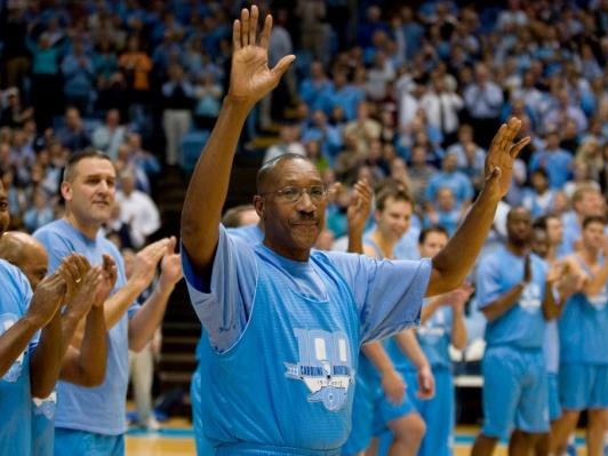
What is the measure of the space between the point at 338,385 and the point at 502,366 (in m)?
10.2

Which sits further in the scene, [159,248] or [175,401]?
[175,401]

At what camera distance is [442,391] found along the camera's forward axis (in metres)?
16.7

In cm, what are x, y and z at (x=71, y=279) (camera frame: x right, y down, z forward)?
(-81, 18, 811)

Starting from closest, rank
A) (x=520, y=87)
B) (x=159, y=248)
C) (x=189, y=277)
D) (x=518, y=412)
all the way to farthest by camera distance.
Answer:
(x=189, y=277) < (x=159, y=248) < (x=518, y=412) < (x=520, y=87)

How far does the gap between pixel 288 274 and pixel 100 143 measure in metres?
26.1

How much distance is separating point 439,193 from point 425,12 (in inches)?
554

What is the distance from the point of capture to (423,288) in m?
8.50

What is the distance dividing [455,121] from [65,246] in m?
23.1

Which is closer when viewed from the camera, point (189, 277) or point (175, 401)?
point (189, 277)

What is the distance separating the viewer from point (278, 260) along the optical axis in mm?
8195

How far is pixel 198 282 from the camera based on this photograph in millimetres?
7493

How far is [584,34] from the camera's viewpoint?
38.2 m

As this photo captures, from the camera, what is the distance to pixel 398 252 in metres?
18.0

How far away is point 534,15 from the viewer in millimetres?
39527

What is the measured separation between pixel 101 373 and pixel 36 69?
91.2ft

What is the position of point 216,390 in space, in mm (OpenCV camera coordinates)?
(-296, 550, 7883)

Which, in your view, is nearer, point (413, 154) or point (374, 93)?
point (413, 154)

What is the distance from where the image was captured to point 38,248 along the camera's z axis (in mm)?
10157

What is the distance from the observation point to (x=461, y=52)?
37.1 meters

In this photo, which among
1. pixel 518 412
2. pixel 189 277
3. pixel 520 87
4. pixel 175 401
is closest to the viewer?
pixel 189 277

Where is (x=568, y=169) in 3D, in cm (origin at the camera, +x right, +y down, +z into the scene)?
(353, -78, 3101)

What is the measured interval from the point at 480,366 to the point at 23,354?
17477 mm
